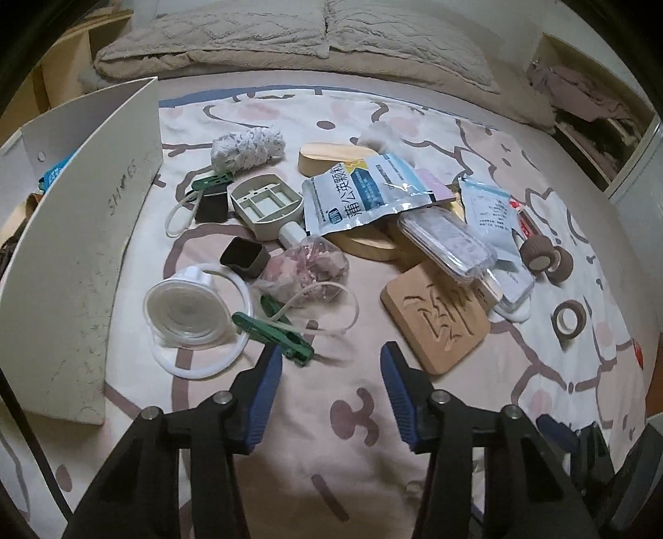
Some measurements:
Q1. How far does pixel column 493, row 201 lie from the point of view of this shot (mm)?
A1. ~213 mm

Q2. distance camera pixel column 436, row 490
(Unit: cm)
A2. ~4.0 cm

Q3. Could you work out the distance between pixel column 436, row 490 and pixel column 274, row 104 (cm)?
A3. ~42.0 cm

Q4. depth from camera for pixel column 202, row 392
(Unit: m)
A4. ~0.131 m

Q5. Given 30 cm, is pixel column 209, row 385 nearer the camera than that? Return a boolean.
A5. true

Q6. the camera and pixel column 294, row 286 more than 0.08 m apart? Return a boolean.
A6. true

